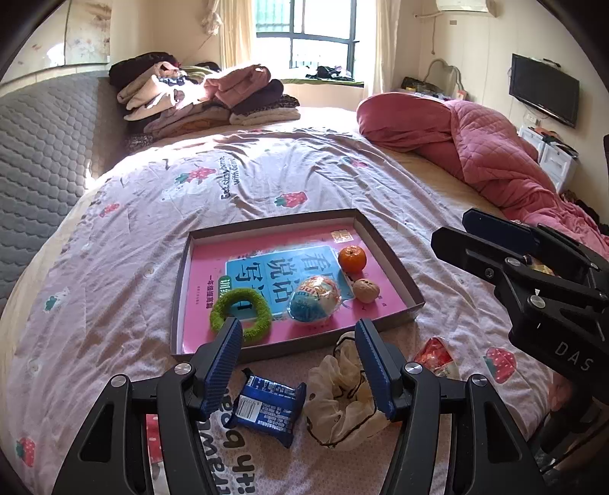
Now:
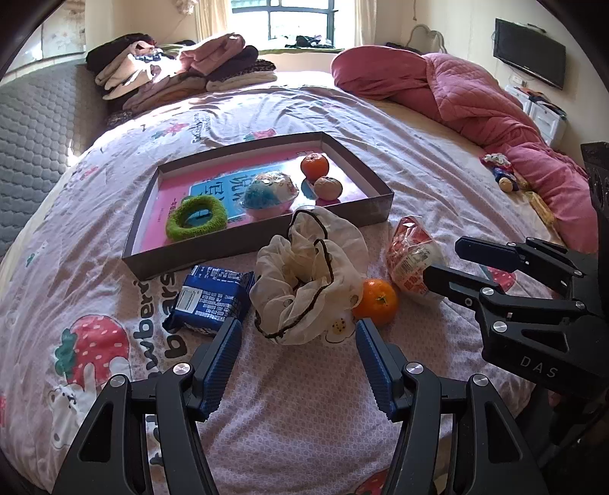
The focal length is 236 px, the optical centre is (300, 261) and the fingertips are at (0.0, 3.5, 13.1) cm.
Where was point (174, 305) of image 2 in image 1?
[234, 410]
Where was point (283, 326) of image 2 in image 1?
[335, 439]
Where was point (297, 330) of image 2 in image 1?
[345, 441]
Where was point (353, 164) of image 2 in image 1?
[387, 256]
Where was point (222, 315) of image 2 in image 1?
[283, 426]
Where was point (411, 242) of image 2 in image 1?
[436, 364]
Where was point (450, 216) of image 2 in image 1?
[469, 311]
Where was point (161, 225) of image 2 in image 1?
[200, 309]
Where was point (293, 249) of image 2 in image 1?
[342, 372]
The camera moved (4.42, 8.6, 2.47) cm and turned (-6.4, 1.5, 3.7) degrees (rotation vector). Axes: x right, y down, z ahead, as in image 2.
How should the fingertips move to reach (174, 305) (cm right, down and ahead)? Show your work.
In image 1: (234, 410)
Lens distortion: too large to triangulate
Depth ≈ 16.5 cm
Right of the camera ≈ -10.0 cm
Down from the camera ≈ 3.5 cm
Offset = (right, down, depth) - fingertips = (-10.0, 3.5, 16.5) - (0.0, 3.5, 13.1) = (-10.0, 0.0, 3.4) cm
If I closed now, would that point be between the fingertips? no
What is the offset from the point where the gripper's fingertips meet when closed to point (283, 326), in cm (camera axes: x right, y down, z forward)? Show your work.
In image 1: (335, 439)
Lens distortion: too large to triangulate
Depth ≈ 14.3 cm
Right of the camera ≈ -1.1 cm
Down from the camera ≈ 4.1 cm
Offset = (right, down, depth) - fingertips = (-1.1, 4.1, 14.3) - (0.0, 3.5, 13.1) = (-1.1, 0.6, 1.2) cm
If I closed now, would that point be between the fingertips? maybe
